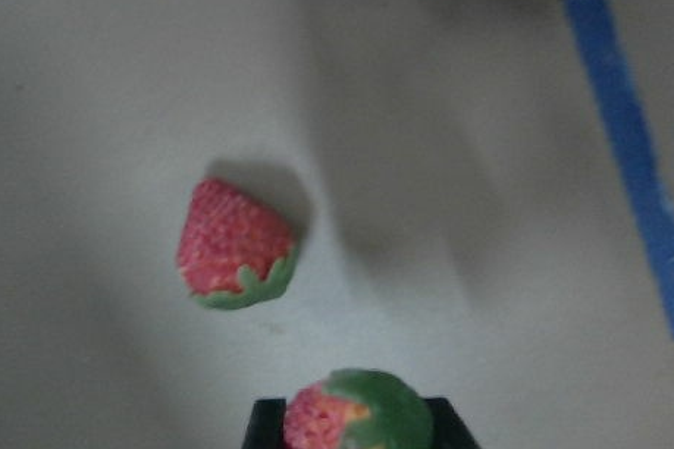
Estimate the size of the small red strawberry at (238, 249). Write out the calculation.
Real size ≈ 3.0 cm
Opposite edges: (183, 234), (294, 265)
Size in the image = √((294 − 183)² + (265 − 234)²) = 115 px
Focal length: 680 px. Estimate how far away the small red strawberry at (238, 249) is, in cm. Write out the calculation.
Depth = focal length × real size / size in the image = 680 × 3.0 / 115 = 17.7 cm
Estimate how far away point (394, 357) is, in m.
0.200
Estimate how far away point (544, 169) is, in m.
0.177
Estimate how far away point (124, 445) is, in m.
0.227
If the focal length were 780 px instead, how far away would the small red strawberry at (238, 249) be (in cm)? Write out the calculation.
Depth = focal length × real size / size in the image = 780 × 3.0 / 115 = 20.3 cm
